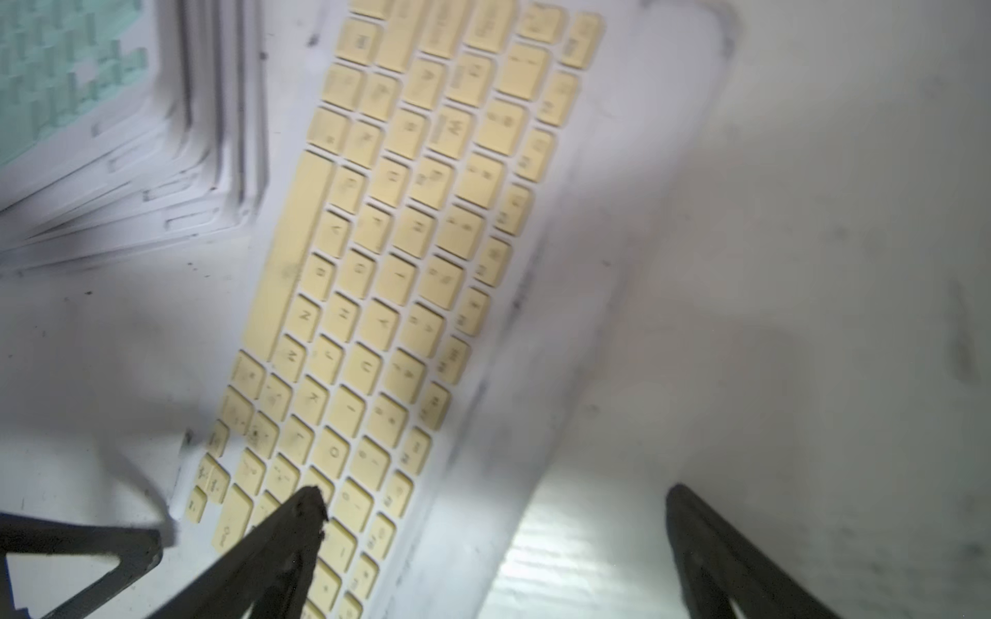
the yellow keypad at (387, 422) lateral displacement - 0.04 m to the left
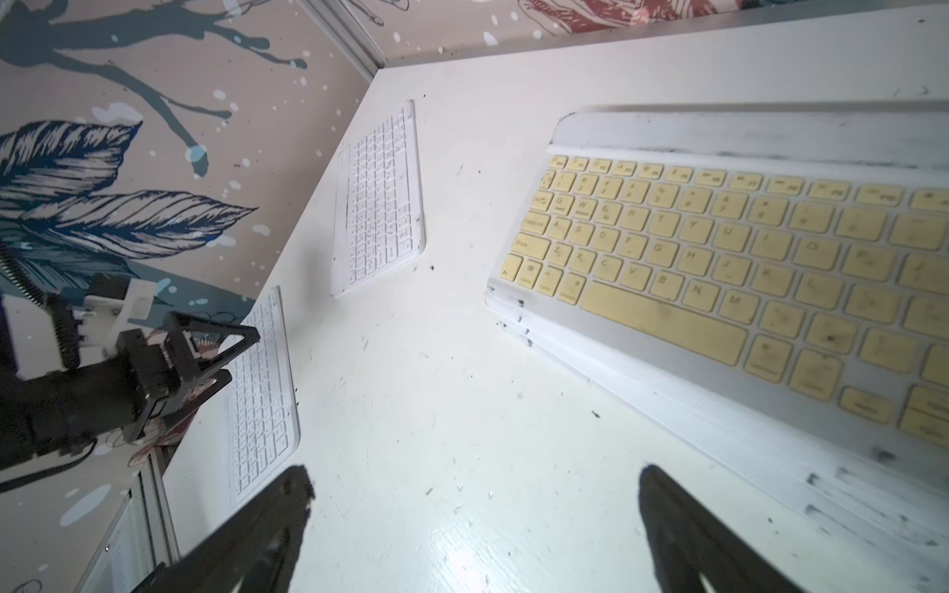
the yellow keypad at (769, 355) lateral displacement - 0.14 m to the right
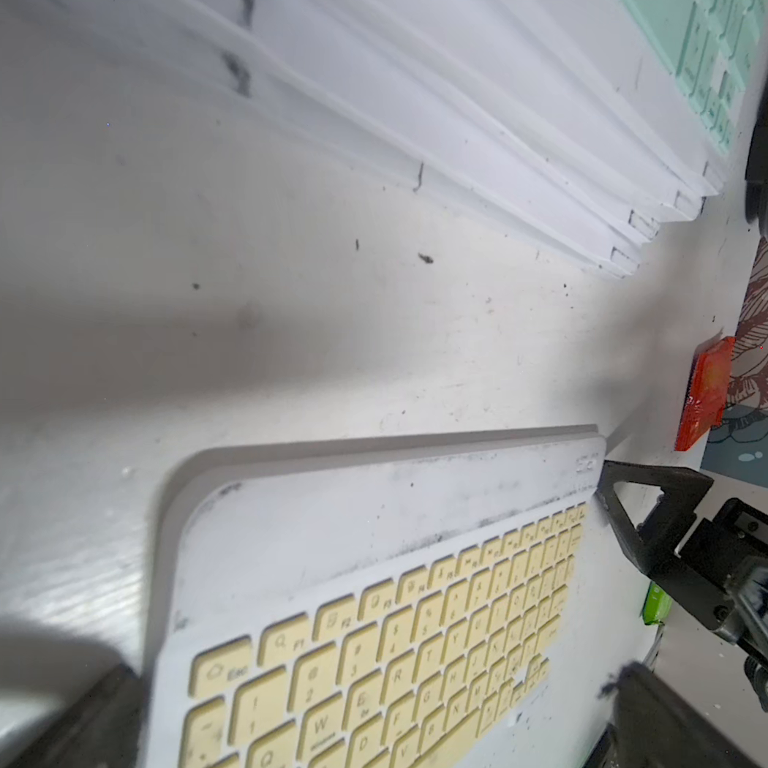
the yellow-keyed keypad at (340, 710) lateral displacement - 0.01 m to the left
